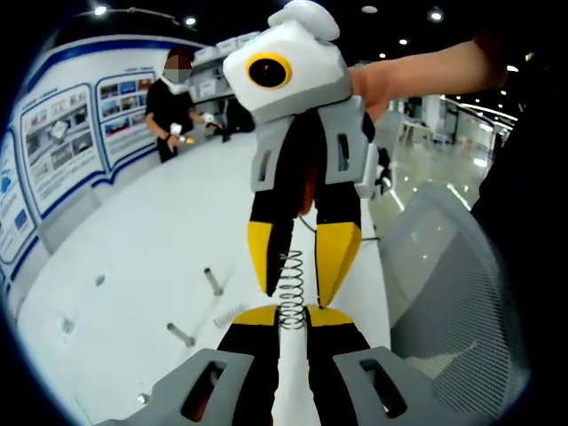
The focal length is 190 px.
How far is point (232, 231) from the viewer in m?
0.41

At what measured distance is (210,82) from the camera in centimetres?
189.0

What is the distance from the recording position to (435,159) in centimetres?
338.6

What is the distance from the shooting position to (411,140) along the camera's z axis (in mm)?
4059

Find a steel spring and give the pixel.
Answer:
(289, 286)

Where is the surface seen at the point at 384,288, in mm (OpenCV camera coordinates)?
(160, 118, 265)

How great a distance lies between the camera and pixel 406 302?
24.2 centimetres

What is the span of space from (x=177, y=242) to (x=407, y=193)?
262.5cm

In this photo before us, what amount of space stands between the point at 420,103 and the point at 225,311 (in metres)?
6.66

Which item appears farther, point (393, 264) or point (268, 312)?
point (393, 264)

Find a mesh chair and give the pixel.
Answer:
(461, 293)

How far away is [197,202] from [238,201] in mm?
139

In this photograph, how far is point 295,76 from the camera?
8.7cm

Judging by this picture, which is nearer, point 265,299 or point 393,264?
point 265,299

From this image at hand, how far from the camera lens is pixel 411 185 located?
2402mm

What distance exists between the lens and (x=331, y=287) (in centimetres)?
9.3

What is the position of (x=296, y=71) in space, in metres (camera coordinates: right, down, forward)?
(0.005, -0.083, 0.084)

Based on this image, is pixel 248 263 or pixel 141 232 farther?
pixel 141 232

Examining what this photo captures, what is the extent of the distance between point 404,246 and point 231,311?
12.28 inches
